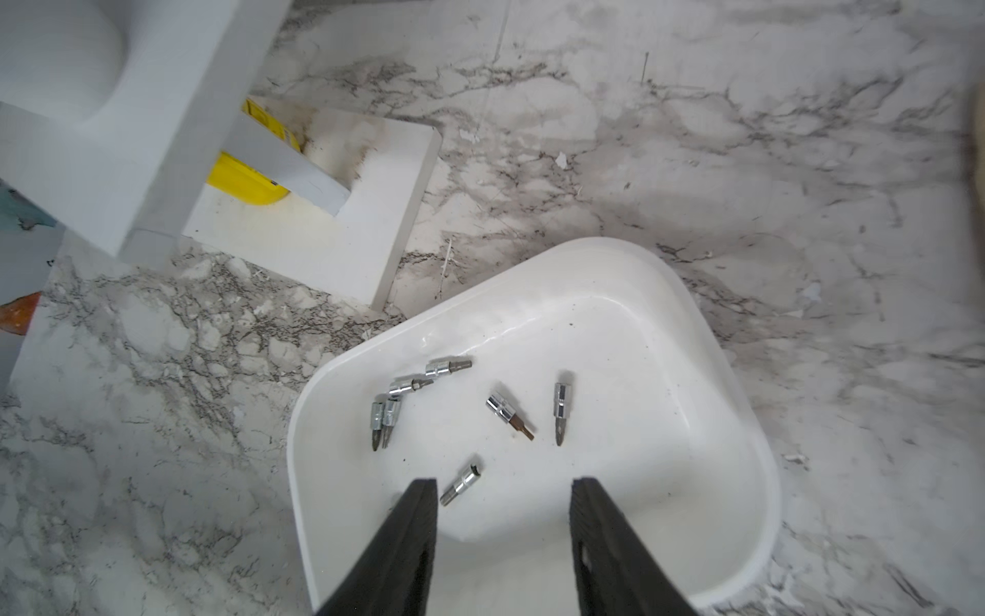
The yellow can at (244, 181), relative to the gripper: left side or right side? left
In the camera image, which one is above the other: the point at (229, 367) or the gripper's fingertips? The point at (229, 367)
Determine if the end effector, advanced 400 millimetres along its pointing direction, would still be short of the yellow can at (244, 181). No
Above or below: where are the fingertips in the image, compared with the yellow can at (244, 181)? Below
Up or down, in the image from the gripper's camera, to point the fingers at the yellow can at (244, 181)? up
